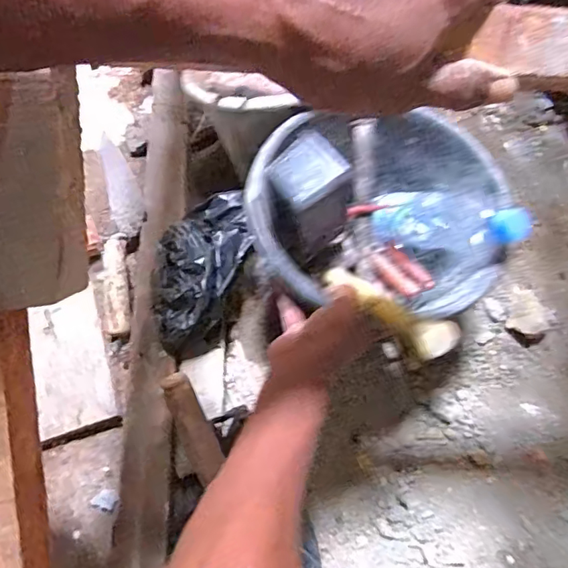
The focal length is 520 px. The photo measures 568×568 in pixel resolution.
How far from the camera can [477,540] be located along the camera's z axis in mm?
608

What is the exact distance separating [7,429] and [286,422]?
193 mm

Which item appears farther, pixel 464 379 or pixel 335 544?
pixel 464 379

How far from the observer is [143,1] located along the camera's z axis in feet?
0.611

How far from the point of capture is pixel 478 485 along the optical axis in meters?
0.627

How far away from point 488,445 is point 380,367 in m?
0.162

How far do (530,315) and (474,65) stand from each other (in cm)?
50.9

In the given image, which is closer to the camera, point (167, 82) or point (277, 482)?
point (277, 482)

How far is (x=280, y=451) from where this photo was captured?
1.242 ft

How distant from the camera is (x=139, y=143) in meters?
0.787

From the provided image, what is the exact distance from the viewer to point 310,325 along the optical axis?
456mm

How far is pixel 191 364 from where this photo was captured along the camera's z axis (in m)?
0.636

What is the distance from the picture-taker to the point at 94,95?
845 millimetres

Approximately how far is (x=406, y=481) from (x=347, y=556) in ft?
0.362

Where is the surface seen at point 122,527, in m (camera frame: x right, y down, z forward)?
(-0.177, 0.267, 0.568)

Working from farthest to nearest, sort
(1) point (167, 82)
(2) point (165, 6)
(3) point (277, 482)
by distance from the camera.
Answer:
(1) point (167, 82) > (3) point (277, 482) > (2) point (165, 6)

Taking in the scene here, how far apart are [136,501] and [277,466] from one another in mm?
284

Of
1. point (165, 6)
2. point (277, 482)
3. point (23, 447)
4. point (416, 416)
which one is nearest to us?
point (165, 6)

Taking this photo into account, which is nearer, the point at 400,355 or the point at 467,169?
the point at 467,169

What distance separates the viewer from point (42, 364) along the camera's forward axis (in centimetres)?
66.4

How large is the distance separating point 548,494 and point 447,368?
0.611ft

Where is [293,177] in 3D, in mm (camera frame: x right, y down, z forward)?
(9, -107, 522)

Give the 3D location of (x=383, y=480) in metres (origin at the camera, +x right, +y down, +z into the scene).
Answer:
(0.120, 0.237, 0.624)
